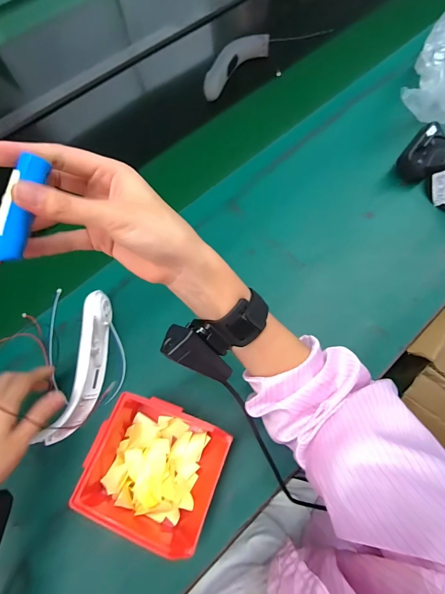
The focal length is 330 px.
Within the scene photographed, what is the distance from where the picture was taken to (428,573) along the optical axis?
179 millimetres

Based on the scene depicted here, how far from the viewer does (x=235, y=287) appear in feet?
0.914

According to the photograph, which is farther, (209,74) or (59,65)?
(59,65)

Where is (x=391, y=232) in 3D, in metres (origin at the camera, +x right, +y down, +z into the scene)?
(0.274, -0.104, 0.530)

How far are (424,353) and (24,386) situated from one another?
1.888ft

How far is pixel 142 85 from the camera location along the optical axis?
1619 millimetres

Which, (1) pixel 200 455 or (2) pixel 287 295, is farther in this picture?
(2) pixel 287 295

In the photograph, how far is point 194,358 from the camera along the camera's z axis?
29.2 centimetres

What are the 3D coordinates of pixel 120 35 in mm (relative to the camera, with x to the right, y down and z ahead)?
(-481, -1229, 1541)

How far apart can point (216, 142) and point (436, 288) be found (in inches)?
20.04

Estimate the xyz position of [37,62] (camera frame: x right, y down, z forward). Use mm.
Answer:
(-826, -1047, 1466)

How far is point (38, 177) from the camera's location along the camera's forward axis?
20.9cm

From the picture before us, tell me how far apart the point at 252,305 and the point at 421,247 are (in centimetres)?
36.8

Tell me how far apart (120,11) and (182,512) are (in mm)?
1890

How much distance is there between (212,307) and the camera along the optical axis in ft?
0.922

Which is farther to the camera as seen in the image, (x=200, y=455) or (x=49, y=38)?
(x=49, y=38)

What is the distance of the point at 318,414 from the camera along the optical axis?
315 mm

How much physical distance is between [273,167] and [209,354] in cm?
41.6

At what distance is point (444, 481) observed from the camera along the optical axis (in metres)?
0.227

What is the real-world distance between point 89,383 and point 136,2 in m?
1.743

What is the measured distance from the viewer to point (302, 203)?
1.873ft

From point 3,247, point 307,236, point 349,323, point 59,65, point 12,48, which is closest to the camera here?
point 3,247

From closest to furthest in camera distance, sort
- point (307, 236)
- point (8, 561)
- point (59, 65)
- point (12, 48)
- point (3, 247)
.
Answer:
point (3, 247), point (8, 561), point (307, 236), point (12, 48), point (59, 65)
